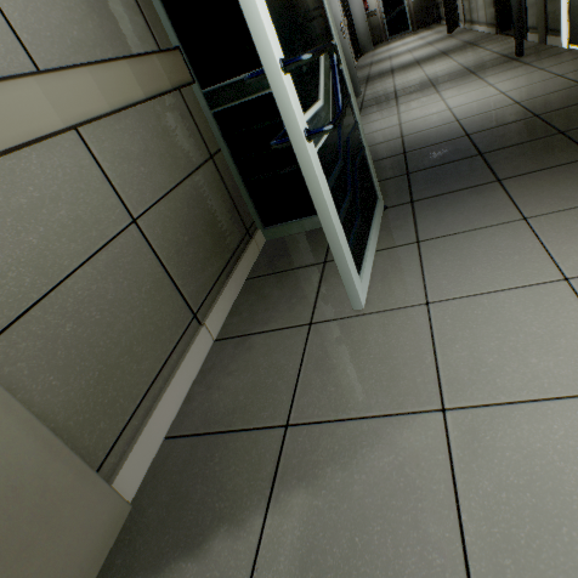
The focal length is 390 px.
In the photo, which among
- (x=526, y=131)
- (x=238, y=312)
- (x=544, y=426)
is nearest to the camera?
(x=544, y=426)

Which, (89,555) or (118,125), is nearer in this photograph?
(89,555)

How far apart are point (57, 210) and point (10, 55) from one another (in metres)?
0.47

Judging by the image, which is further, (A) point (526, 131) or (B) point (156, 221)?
(A) point (526, 131)

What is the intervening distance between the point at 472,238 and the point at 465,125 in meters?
1.87

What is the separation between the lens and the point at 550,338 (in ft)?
3.80

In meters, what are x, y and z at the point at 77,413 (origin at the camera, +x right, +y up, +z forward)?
(-0.61, -0.36, 1.22)

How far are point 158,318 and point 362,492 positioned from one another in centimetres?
99

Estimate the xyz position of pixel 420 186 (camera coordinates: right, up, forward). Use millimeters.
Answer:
(866, 674, 2425)

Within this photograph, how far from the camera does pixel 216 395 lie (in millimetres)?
1563

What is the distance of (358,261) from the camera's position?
5.63 ft

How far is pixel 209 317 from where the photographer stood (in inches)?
73.9

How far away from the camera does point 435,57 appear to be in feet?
22.4

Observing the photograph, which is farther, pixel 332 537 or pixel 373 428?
pixel 373 428

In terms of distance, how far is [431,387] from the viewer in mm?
1195

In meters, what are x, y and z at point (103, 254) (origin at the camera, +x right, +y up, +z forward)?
(-0.63, 0.13, 1.40)

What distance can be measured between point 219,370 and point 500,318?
1.12m

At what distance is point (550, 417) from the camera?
3.20 feet

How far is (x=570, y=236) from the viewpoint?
4.90 ft

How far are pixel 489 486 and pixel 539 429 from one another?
20 centimetres

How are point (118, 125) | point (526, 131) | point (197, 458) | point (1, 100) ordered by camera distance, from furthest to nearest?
point (526, 131) → point (118, 125) → point (197, 458) → point (1, 100)

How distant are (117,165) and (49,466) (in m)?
1.03

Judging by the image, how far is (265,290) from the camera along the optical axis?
2079mm
